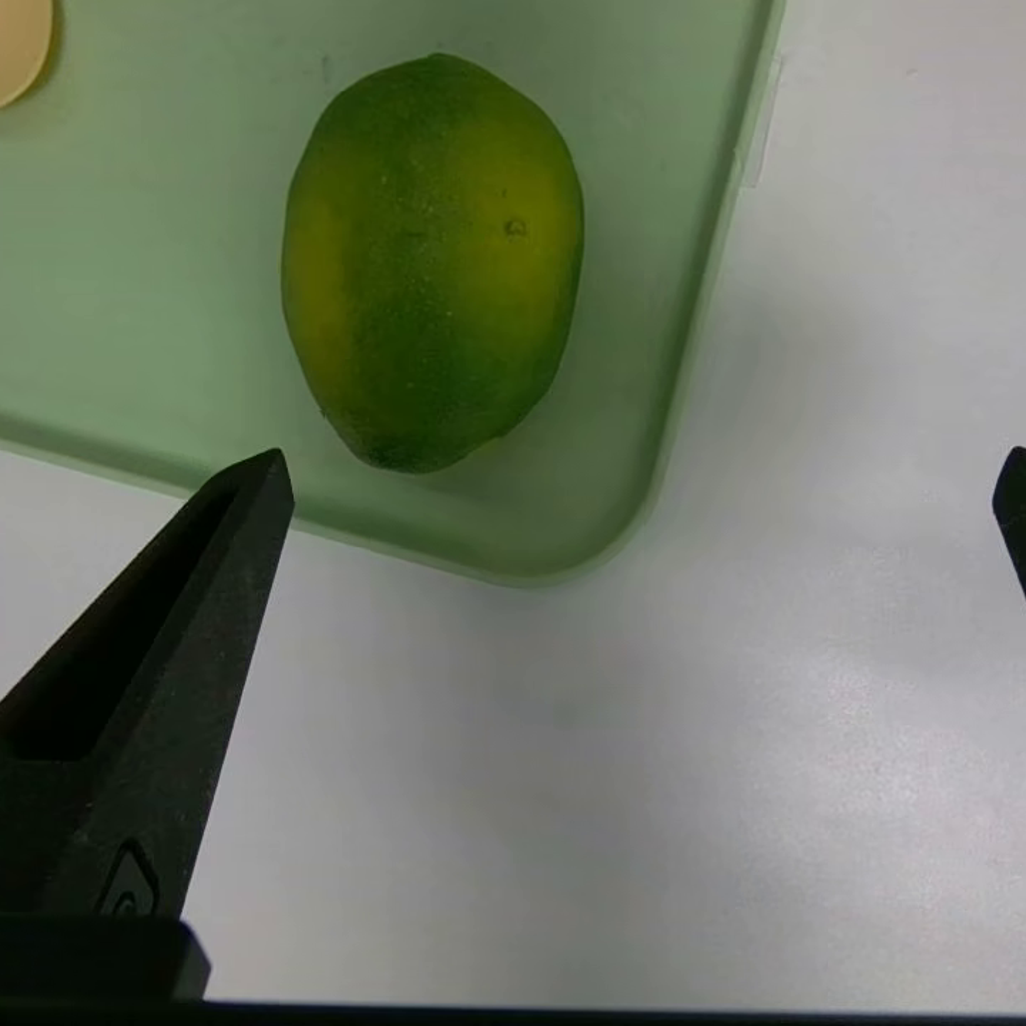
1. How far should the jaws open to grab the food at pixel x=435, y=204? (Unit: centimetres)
5.8cm
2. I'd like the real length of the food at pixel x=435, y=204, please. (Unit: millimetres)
81mm
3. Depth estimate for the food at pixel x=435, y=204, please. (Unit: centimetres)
16.8cm
